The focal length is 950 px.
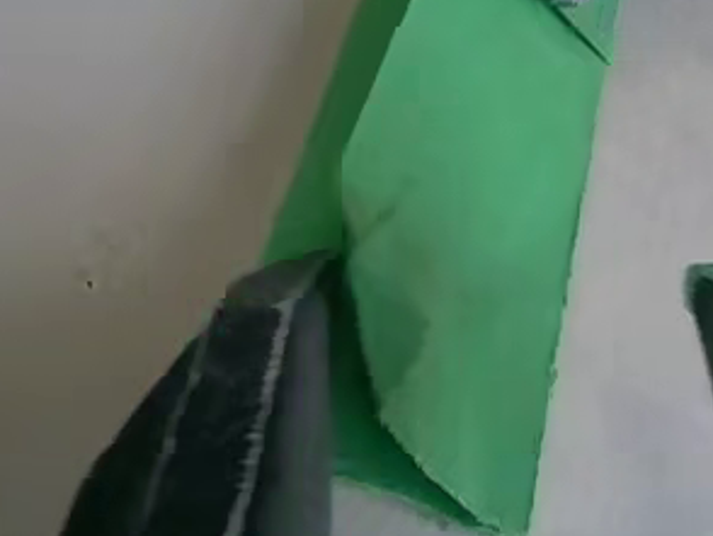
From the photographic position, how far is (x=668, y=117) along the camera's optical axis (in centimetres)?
14.6

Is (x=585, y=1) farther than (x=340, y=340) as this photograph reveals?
Yes

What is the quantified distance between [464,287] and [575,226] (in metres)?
0.024

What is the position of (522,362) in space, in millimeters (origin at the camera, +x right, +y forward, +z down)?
(20, 115, 11)

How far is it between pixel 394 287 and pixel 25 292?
0.038 meters

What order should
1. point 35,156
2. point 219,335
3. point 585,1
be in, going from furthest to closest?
point 585,1 → point 35,156 → point 219,335

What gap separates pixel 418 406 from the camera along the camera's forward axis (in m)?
0.106

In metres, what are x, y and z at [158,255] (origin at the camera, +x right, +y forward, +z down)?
(-0.021, 0.105, -0.001)

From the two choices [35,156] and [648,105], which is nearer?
[35,156]

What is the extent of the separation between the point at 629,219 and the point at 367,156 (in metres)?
0.044

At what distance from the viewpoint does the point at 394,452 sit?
0.345ft

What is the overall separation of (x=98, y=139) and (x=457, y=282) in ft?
0.144

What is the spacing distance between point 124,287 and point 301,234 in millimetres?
20

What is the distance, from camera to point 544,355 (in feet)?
0.385

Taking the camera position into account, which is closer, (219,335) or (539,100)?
(219,335)

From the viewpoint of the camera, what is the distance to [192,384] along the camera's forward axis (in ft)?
0.244

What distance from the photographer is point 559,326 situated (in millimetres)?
120

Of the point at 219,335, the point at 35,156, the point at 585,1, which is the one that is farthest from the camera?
the point at 585,1

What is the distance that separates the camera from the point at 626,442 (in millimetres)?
118

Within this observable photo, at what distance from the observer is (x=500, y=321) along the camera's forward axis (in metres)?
0.115

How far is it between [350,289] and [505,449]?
2.6 centimetres

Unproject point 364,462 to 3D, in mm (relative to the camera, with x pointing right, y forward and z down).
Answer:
(1, 103, 20)

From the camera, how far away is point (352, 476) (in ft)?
0.333
